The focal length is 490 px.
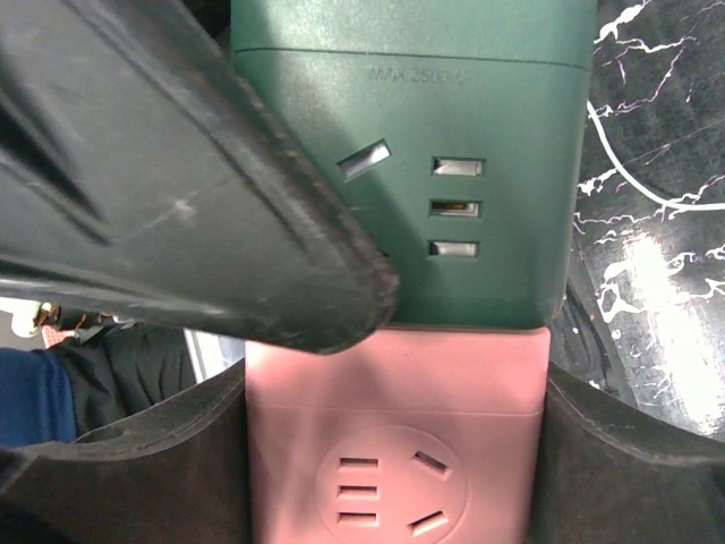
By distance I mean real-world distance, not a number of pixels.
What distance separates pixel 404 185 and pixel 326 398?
41mm

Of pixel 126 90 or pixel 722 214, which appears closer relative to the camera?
pixel 126 90

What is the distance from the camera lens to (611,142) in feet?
1.10

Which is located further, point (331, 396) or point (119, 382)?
point (119, 382)

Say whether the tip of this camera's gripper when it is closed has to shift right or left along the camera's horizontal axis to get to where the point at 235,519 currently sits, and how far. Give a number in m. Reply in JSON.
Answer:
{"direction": "left", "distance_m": 0.034}

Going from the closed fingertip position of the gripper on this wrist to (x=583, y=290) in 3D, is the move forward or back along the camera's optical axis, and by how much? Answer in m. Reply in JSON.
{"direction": "forward", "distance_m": 0.208}

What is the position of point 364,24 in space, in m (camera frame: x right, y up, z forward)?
(0.000, 0.039, 0.077)

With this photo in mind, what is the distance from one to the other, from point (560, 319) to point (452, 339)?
0.32 m

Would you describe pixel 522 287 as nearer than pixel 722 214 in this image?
Yes

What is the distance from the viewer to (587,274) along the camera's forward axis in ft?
1.16

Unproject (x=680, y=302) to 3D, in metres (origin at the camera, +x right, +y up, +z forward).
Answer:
(0.214, -0.020, 0.312)

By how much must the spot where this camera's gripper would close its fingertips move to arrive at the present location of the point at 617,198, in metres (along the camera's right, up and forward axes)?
(0.171, 0.073, 0.186)

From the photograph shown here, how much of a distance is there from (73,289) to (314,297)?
3.1 cm

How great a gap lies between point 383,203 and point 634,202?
1.018 ft

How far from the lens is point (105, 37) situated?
5.3 cm

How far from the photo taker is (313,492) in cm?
9.4

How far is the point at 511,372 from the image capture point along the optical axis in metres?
0.09

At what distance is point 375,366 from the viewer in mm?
89

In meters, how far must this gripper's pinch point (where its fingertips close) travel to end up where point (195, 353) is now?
0.69

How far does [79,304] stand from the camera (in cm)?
6.6

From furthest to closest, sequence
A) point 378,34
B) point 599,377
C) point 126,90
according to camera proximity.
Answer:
1. point 599,377
2. point 378,34
3. point 126,90

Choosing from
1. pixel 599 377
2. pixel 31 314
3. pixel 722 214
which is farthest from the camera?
pixel 31 314

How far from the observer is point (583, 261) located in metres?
0.35

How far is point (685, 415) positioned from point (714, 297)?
0.08 metres

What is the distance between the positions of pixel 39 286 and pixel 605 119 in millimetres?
363

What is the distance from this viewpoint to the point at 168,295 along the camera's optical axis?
0.06m

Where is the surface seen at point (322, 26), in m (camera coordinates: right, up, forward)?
(-0.006, 0.038, 0.077)
